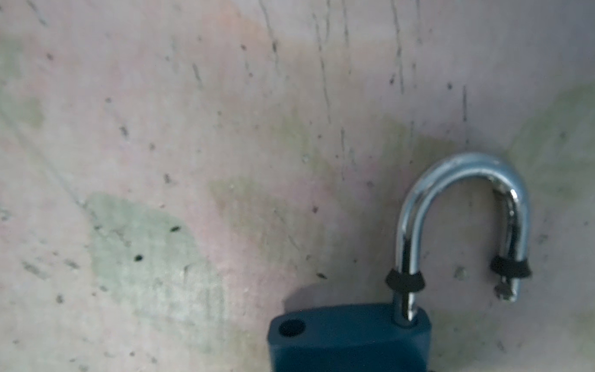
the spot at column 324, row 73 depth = 3in
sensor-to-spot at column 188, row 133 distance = 3in
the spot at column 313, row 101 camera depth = 3in
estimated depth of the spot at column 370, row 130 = 3in
